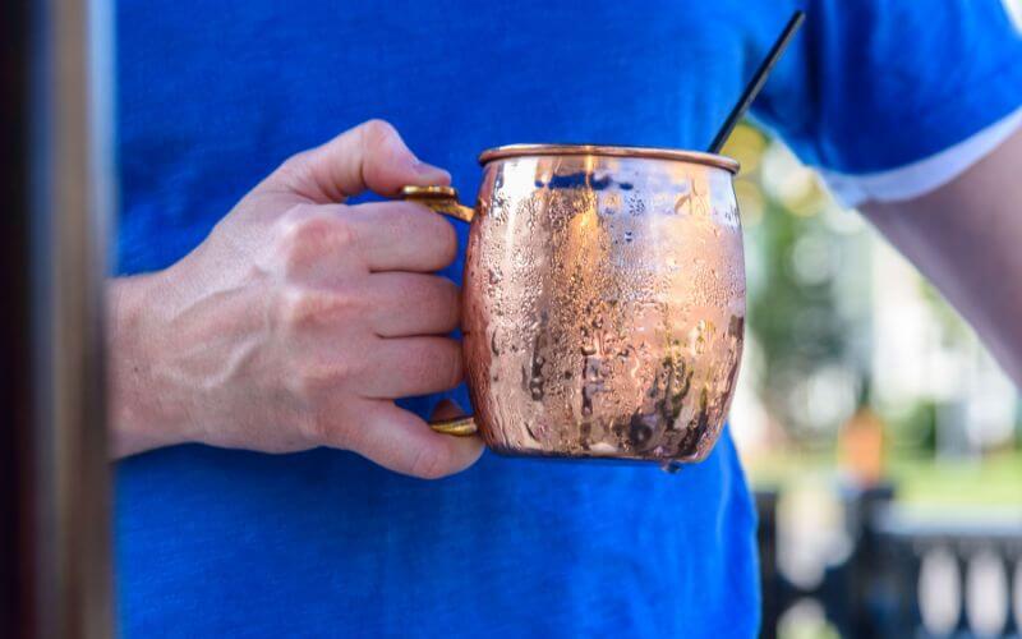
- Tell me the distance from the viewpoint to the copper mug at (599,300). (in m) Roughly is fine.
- Around 0.62 m.
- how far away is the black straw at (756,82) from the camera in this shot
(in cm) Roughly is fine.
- The black straw at (756,82) sits about 71 cm away.
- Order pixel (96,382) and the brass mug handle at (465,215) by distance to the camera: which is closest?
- pixel (96,382)
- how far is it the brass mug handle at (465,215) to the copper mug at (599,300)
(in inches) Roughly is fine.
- It comes to 3 in.
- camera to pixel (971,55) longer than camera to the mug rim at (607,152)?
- Yes.
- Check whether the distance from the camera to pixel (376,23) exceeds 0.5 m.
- Yes.
